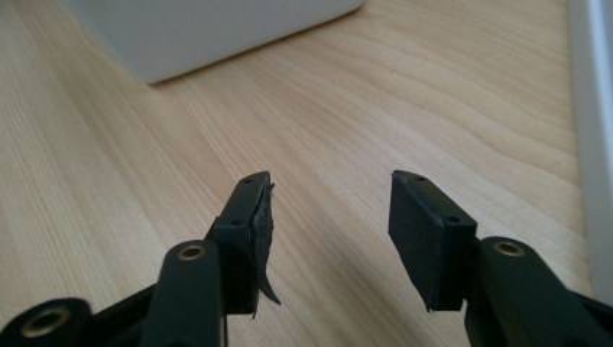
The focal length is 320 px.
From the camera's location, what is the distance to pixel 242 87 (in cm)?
18.6

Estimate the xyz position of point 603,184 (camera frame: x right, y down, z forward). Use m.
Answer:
(0.118, 0.004, 0.124)

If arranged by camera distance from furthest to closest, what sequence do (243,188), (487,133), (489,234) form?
(487,133), (489,234), (243,188)

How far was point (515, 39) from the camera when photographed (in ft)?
0.56

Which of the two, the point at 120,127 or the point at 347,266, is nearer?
the point at 347,266

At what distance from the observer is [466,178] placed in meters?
0.14

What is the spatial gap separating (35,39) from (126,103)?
12.4 centimetres

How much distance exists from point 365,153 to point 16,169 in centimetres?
20.3

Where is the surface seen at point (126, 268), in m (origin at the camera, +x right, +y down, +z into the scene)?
(-0.084, 0.044, 0.146)

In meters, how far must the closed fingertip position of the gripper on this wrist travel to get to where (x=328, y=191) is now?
0.04

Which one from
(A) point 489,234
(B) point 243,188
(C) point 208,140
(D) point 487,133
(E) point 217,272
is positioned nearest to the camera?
(E) point 217,272

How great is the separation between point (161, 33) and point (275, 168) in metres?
0.09

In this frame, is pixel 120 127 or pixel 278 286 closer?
pixel 278 286

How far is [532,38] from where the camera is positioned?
16.9 centimetres

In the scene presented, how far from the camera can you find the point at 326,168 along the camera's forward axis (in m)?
0.15

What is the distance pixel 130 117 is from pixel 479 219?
0.640 ft

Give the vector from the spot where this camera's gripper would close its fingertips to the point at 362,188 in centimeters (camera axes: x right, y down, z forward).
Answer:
(1.7, 0.1, 3.3)

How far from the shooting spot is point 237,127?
17.3cm

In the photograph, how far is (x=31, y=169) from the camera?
0.18 m

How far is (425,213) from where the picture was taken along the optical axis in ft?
0.24

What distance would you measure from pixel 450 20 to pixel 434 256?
166mm

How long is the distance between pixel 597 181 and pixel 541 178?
0.73 inches

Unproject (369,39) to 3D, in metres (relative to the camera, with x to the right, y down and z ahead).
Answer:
(0.038, -0.080, 0.187)

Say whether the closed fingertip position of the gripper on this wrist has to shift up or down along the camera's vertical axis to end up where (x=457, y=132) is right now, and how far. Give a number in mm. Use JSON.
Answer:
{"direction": "up", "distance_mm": 26}

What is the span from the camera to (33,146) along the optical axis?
0.628 ft

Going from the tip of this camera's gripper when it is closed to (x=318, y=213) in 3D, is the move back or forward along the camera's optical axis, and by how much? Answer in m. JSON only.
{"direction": "forward", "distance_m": 0.031}

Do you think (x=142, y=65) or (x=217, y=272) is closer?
(x=217, y=272)
